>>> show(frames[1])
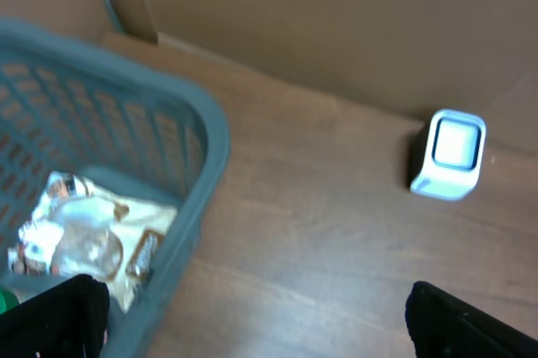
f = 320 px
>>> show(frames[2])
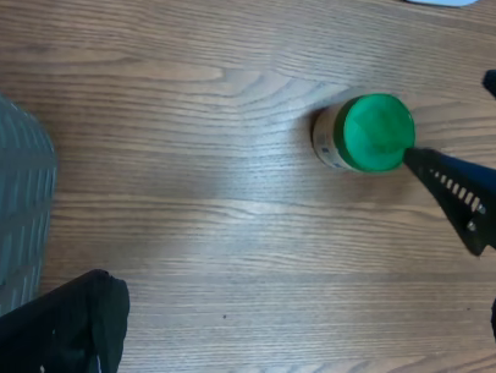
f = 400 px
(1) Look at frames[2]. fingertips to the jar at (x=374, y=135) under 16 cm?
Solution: No
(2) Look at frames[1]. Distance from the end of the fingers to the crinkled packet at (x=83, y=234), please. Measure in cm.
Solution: The fingertips are 42.8 cm from the crinkled packet at (x=83, y=234).
